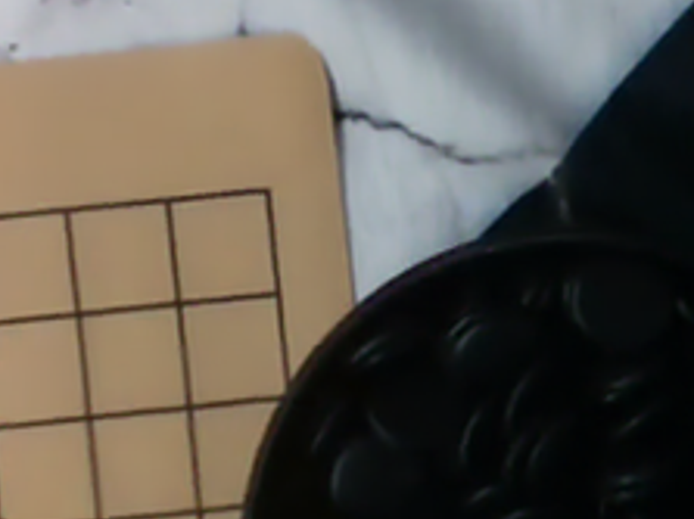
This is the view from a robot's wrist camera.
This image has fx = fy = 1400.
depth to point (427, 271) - 27.7 cm.
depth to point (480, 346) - 27.9 cm.
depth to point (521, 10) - 30.9 cm.
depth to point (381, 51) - 31.2 cm.
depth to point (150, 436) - 32.6 cm.
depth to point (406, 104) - 31.3 cm.
